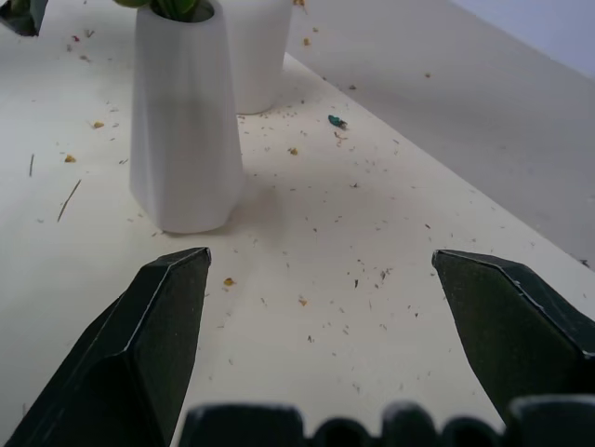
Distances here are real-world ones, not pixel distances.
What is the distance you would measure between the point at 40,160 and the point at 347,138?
0.275 metres

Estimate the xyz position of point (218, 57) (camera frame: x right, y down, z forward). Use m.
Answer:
(-0.038, -0.085, 0.187)

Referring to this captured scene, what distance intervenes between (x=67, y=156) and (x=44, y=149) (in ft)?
0.064

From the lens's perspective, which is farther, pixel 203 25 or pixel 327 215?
pixel 327 215

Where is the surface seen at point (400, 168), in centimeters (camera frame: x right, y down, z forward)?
(10.8, -5.5, 37.1)

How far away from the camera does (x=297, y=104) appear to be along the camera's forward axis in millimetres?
395

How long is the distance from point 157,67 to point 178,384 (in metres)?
0.155

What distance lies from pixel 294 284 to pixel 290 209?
0.226 feet

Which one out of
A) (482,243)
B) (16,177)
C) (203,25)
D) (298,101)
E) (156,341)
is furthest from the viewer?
(298,101)

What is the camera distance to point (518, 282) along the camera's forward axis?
0.072 m

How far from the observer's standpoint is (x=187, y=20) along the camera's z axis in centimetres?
18.2

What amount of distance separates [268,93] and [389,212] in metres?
0.164

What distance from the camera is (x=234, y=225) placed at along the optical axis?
0.288 m

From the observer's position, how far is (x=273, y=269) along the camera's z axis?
0.273 metres

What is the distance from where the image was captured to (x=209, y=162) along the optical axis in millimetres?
227

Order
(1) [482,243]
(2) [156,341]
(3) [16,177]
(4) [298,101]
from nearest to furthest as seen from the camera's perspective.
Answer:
(2) [156,341]
(3) [16,177]
(1) [482,243]
(4) [298,101]

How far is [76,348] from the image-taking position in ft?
0.198

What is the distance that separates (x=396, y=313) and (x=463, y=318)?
0.627 ft

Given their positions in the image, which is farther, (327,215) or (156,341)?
(327,215)

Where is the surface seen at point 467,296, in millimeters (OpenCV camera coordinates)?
(42, 18, 87)

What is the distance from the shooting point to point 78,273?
0.239m

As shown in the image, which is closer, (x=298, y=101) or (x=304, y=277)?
(x=304, y=277)

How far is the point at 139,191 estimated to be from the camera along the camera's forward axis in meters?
0.257
